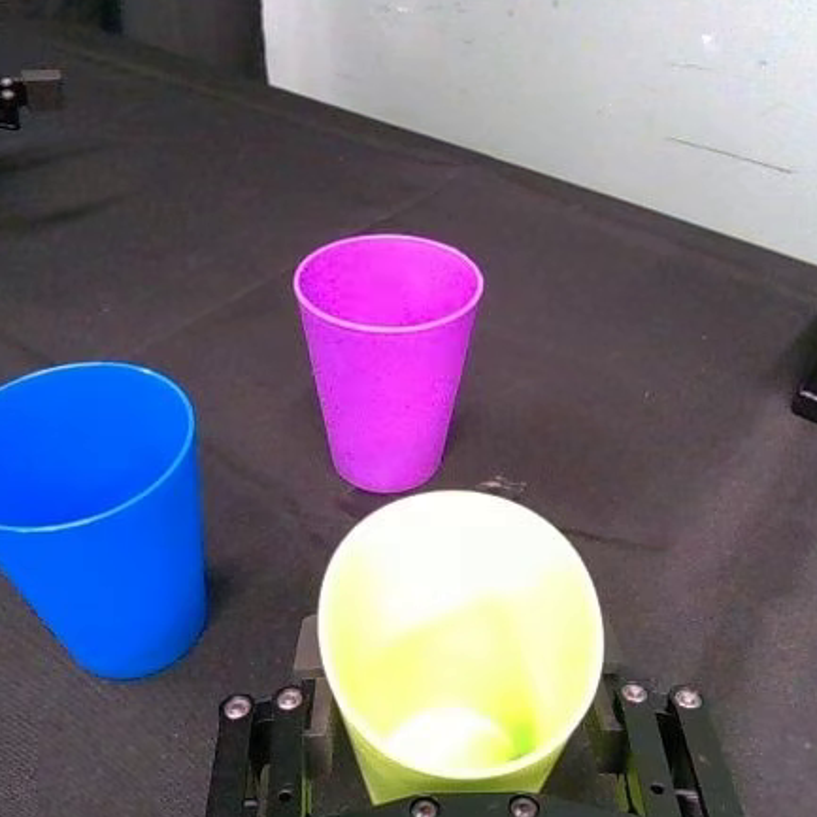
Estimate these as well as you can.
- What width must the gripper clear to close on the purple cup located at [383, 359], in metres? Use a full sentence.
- The breadth of the purple cup located at [383, 359] is about 0.054 metres.
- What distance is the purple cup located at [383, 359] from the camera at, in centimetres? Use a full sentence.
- From where the picture was taken, the purple cup located at [383, 359] is about 23.4 centimetres away.
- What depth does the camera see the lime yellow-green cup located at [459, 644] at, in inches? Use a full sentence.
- In camera coordinates, the lime yellow-green cup located at [459, 644] has a depth of 7.5 inches.
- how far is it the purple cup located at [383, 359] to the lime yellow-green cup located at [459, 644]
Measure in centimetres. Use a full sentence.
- The 3D distance between the purple cup located at [383, 359] and the lime yellow-green cup located at [459, 644] comes to 9.2 centimetres.
